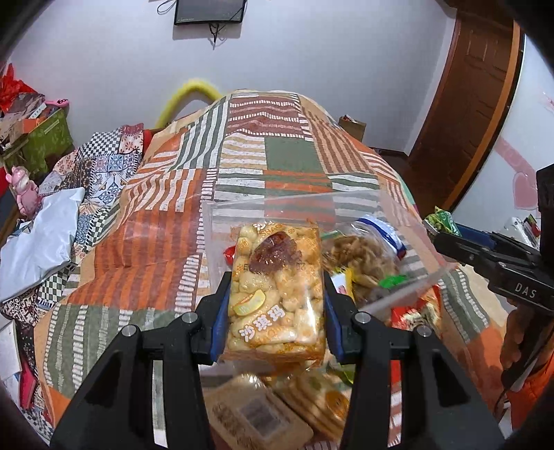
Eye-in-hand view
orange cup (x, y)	not visible
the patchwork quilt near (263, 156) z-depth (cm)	38.7
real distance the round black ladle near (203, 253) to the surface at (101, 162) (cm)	no round black ladle in view
